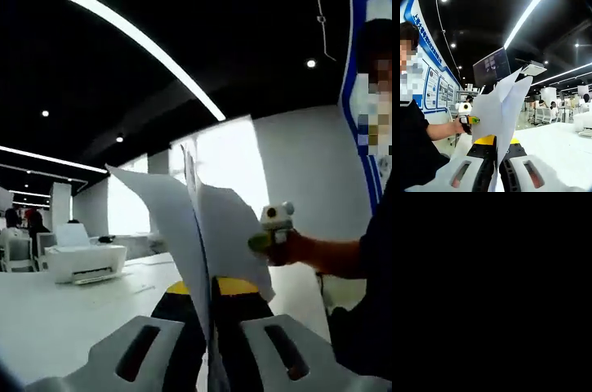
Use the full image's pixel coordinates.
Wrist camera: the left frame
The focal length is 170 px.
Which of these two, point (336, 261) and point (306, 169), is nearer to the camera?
point (336, 261)

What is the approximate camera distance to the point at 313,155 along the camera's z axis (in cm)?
208.6

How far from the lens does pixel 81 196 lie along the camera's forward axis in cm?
560.6

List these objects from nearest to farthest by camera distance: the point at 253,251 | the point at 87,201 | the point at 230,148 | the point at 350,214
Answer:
the point at 253,251 → the point at 350,214 → the point at 230,148 → the point at 87,201

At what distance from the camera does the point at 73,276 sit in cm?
57.4

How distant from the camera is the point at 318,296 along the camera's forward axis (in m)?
0.291

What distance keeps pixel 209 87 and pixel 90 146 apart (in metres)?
3.062

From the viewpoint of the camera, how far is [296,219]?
2.143 metres

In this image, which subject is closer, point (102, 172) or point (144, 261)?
point (144, 261)

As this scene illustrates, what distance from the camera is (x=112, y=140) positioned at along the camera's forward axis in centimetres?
349.3

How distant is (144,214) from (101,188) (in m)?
2.223

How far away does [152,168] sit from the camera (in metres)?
3.681

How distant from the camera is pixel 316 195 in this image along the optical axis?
79.56 inches

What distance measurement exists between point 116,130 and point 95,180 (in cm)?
272.9

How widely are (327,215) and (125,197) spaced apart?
4293 millimetres

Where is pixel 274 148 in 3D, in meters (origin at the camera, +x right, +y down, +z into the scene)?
(1.225, -0.753, 2.426)

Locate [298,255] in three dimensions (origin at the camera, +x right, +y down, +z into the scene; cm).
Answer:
(25.0, 14.7, 35.1)
